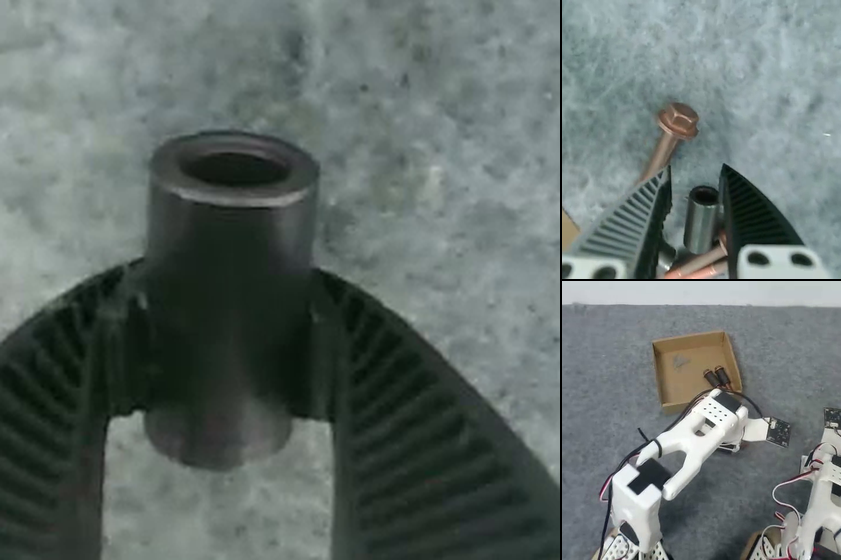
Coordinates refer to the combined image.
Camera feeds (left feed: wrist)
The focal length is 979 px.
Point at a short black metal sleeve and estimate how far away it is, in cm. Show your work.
Pixel: (229, 245)
Edge pixels: (227, 131), (229, 467)
Size in the image = sqrt((229 - 227)^2 + (467 - 131)^2) = 336 px
Actual size ≈ 3.8 cm
Depth = focal length * actual size / size in the image = 979 * 3.8 / 336 = 11.1 cm
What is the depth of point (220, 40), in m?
0.12
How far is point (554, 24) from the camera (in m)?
0.13
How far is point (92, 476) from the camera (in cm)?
9.7
